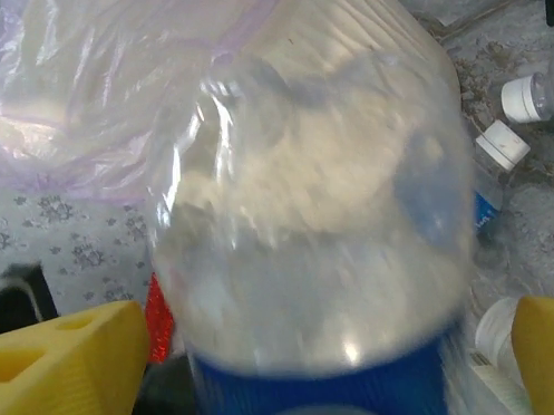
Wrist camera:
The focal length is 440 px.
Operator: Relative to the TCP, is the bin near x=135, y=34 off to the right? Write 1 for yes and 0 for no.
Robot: 0
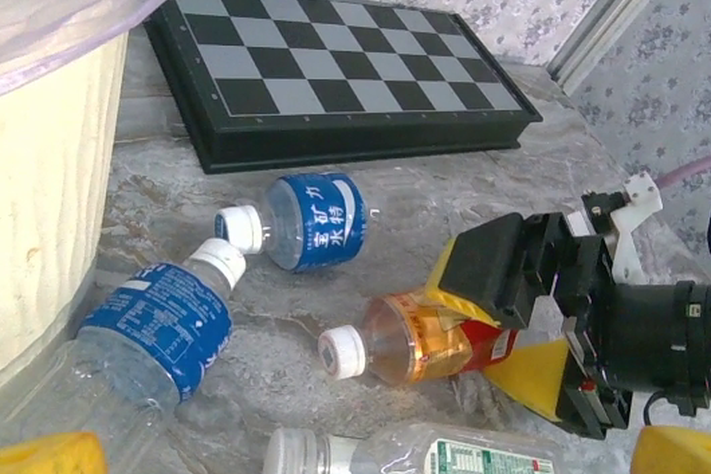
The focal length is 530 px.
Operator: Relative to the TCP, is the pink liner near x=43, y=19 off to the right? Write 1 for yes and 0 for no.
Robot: 0
